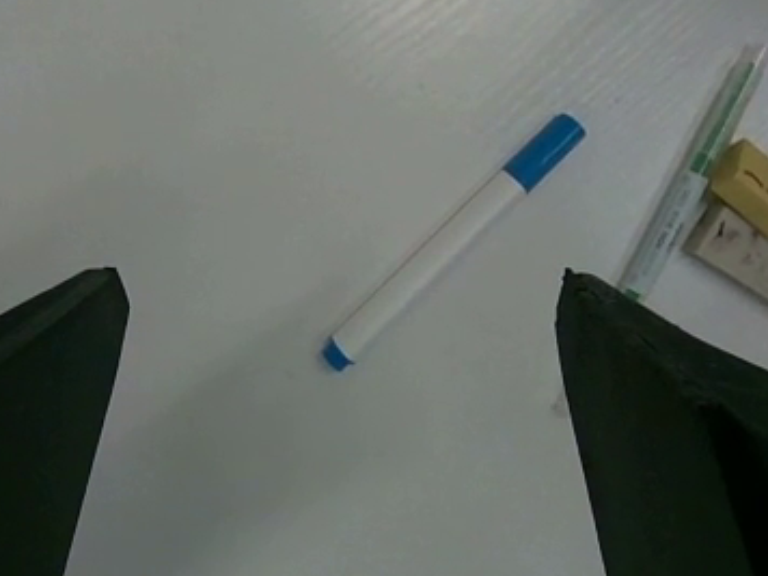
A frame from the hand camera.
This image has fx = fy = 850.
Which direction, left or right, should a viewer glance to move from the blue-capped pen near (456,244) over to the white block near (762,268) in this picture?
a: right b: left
a
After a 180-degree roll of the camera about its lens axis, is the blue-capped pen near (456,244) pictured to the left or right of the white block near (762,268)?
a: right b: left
a
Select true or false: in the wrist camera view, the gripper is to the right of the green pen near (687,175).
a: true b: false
b
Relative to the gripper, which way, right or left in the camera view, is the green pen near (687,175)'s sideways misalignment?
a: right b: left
a
